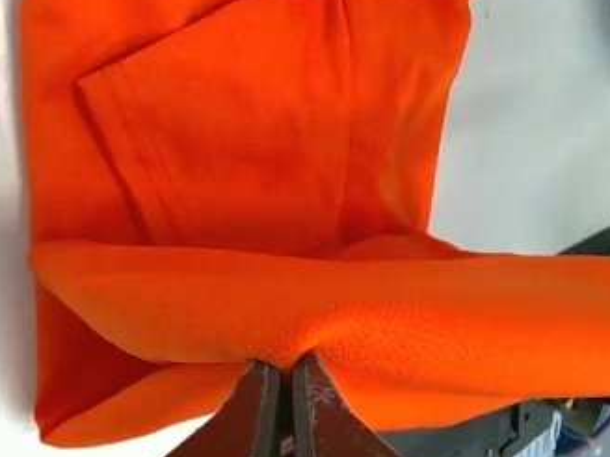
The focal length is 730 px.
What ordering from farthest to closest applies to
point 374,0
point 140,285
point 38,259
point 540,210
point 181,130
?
point 540,210 > point 374,0 > point 181,130 > point 38,259 > point 140,285

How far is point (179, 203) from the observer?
0.28 m

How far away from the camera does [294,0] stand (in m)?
0.30

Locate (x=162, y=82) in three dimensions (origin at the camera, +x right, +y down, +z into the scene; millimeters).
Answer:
(-52, -53, 271)

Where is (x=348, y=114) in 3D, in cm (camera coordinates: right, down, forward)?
(2.0, -5.2, 33.8)

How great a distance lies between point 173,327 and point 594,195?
1.470ft

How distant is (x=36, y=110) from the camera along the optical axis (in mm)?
248

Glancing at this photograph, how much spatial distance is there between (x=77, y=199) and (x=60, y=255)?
0.104 ft

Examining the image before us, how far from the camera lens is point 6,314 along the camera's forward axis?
0.26 m

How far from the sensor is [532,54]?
18.00 inches

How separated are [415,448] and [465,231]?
13.6 centimetres

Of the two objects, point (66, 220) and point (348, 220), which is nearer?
point (66, 220)

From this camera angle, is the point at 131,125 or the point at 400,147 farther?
the point at 400,147

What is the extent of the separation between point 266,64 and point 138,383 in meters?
0.14

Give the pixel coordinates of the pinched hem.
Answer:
[402,327]

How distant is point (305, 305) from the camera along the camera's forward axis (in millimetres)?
149

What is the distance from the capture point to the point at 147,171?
27.3 cm

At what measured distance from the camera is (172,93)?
0.899 feet
